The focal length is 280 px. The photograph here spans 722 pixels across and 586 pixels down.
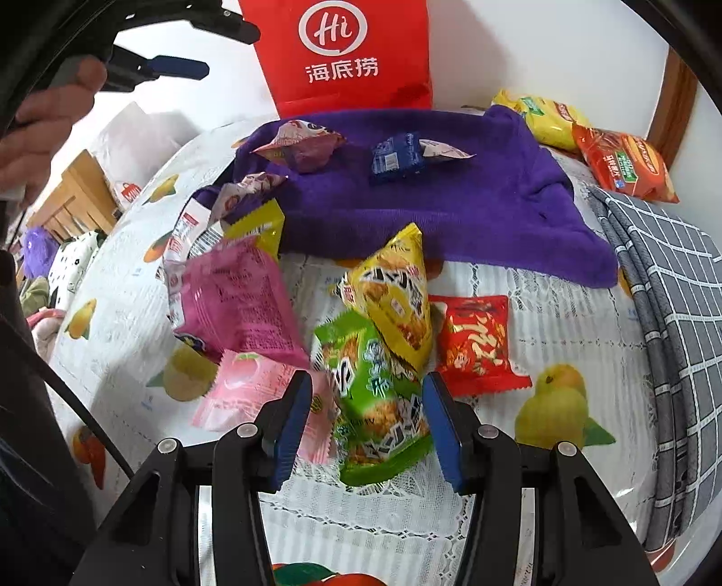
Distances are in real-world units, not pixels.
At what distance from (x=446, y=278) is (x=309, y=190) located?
0.158 m

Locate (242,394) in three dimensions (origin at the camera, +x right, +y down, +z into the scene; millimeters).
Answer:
(-64, 46, 129)

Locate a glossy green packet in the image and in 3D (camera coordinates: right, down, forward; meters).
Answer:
(375, 406), at (0.004, 0.039, 0.104)

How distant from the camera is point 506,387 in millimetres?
123

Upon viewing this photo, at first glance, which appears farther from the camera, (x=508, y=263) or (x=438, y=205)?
(x=438, y=205)

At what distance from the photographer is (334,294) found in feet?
0.616

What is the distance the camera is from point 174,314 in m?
0.133

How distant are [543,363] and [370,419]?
0.380 feet

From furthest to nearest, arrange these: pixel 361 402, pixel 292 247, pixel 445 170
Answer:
pixel 445 170
pixel 292 247
pixel 361 402

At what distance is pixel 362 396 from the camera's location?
107mm

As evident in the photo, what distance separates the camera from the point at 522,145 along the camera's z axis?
229 mm

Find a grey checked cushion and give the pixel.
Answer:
(668,289)

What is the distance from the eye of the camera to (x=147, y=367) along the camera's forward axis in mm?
170

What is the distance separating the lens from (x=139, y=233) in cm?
27.8

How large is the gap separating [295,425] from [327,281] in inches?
4.79

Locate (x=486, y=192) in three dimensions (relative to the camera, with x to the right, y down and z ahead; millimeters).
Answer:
(110, -104, 220)

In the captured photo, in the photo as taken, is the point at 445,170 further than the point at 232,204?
Yes

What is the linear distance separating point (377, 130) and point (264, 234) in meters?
0.218

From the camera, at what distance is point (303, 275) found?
0.648ft
